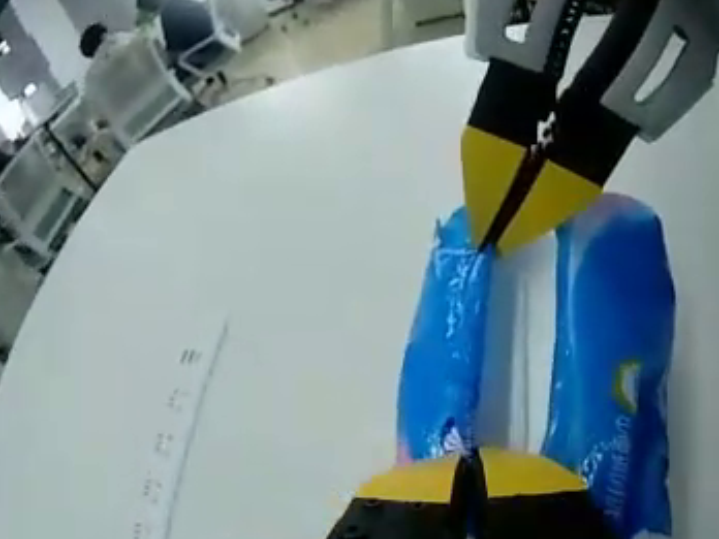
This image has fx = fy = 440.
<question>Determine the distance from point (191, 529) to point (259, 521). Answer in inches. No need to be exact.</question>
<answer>Looks like 3 in.</answer>
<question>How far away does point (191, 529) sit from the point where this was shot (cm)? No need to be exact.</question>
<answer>27 cm from the camera.</answer>
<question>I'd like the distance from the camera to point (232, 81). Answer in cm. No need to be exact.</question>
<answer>It's roughly 321 cm from the lens.</answer>
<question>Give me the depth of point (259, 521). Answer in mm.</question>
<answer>Estimated at 251 mm.</answer>
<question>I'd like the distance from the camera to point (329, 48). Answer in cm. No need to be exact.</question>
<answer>Close to 289 cm.</answer>
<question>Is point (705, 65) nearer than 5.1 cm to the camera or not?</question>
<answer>No</answer>
